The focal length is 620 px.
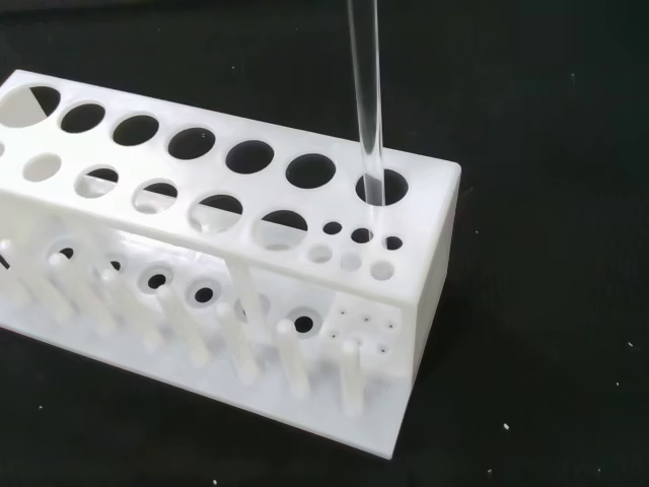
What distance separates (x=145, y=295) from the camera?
12.97 inches

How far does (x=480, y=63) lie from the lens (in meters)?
0.42

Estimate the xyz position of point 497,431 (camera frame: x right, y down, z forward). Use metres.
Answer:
(0.076, 0.084, 0.281)

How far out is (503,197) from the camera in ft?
1.16

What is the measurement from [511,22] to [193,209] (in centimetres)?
29.8

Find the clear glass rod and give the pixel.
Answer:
(367, 101)

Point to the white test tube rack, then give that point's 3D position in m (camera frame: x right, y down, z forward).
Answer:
(228, 266), at (-0.040, 0.009, 0.248)

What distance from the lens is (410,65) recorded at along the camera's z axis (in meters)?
0.42

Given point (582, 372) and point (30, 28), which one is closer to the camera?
point (582, 372)

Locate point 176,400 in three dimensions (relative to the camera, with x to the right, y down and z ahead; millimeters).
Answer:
(-72, 75, 300)

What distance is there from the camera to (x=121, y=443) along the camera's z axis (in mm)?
290

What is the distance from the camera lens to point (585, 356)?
0.976ft

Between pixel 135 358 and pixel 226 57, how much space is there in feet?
0.76

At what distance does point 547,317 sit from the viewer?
310mm

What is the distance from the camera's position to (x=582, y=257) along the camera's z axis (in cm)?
32.8

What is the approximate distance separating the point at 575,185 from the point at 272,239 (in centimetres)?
17.5

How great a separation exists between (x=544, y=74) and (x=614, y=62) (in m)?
0.05

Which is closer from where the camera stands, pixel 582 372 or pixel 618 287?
pixel 582 372

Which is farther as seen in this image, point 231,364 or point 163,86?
point 163,86
